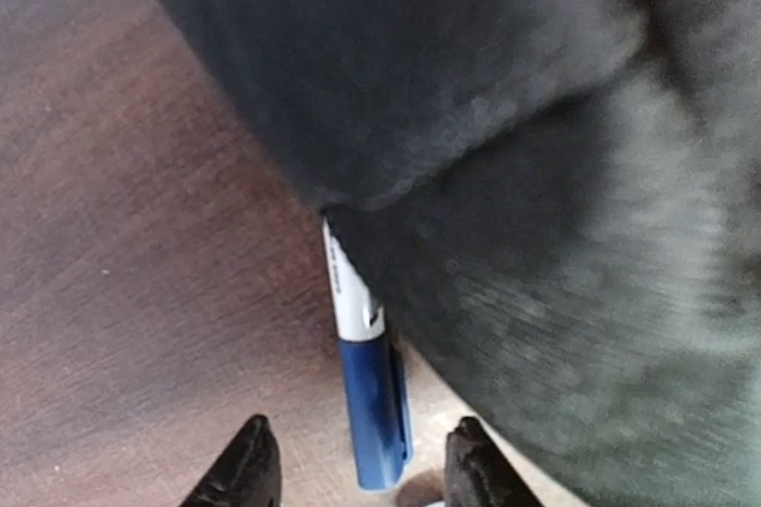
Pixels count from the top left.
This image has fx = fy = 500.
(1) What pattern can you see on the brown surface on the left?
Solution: Streaky wood grain
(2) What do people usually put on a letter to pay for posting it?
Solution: A postage stamp
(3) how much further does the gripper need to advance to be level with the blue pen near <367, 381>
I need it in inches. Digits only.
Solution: 0.5
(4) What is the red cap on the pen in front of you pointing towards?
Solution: The cap is blue, not red; it points towards your gripper
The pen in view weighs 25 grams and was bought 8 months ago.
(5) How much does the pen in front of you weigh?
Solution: The pen weighs 25 grams.
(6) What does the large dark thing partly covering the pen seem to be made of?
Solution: It seems to be made of soft fabric.
